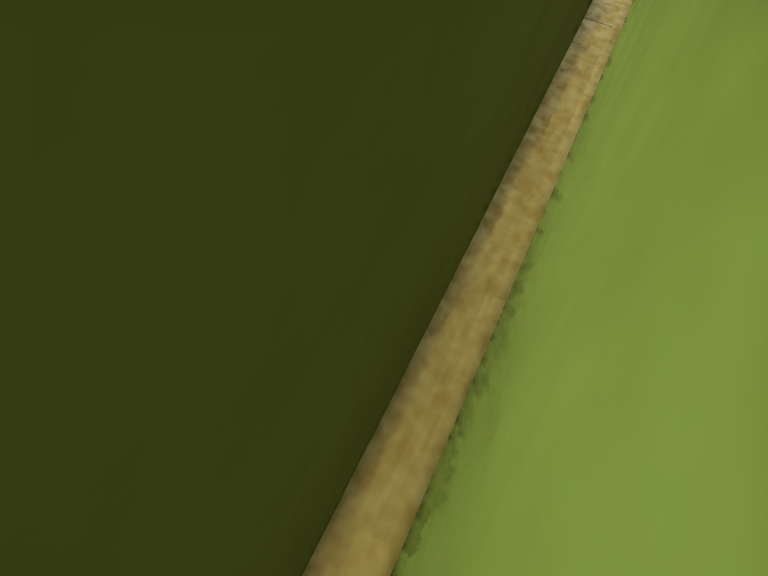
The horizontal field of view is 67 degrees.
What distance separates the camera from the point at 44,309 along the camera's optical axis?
157mm

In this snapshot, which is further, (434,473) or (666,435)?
(434,473)

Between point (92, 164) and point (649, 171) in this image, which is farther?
point (649, 171)

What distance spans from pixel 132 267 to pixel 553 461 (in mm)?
211

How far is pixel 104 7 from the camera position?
134mm

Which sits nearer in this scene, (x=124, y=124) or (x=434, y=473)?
(x=124, y=124)

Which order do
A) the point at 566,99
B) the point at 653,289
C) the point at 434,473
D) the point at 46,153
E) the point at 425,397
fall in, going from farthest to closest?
the point at 566,99 > the point at 425,397 > the point at 434,473 > the point at 653,289 > the point at 46,153

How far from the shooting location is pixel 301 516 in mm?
823

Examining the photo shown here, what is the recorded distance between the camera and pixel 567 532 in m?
0.21

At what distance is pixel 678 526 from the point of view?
0.447ft

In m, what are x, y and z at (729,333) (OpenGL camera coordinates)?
(0.093, -0.012, -0.155)

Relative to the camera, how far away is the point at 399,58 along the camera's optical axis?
0.35m

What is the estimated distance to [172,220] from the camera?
0.20 meters

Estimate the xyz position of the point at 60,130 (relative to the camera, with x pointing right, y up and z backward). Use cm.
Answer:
(-7.7, 3.7, -13.7)

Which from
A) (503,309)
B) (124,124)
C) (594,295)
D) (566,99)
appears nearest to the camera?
(124,124)

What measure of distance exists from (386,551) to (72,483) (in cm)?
119.0

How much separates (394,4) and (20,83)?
230mm

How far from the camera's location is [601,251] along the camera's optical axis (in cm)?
41.9

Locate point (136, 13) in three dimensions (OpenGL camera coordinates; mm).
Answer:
(-62, 68, -143)

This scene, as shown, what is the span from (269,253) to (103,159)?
0.458ft

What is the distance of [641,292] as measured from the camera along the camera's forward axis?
10.30 inches

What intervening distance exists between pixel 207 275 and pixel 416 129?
0.943 feet

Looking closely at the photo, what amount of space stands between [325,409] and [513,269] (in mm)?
1227
